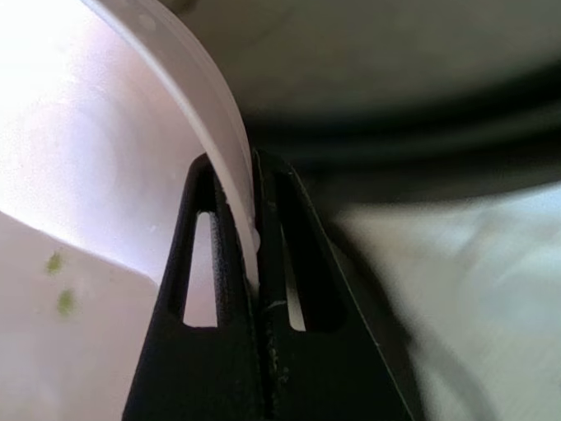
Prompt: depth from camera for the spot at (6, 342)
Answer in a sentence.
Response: The spot at (6, 342) sits about 18.7 cm away.

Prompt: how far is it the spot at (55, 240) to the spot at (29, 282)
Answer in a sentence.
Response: My estimate is 1.9 cm.

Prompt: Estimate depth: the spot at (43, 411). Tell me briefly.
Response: About 17.8 cm from the camera.

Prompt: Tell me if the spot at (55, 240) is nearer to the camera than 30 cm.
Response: Yep.

